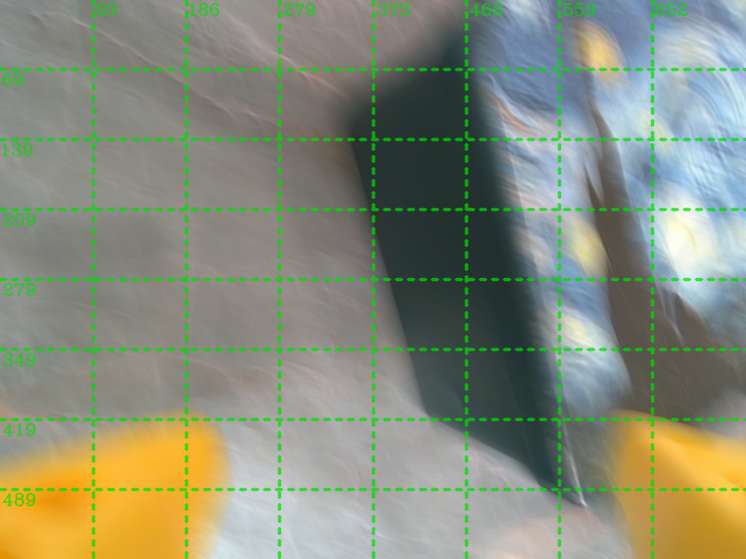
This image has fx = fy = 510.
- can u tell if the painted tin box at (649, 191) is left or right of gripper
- Right.
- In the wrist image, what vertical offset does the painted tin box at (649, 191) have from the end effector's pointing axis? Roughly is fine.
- You need 3cm up.
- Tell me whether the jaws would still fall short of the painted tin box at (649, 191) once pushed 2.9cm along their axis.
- yes
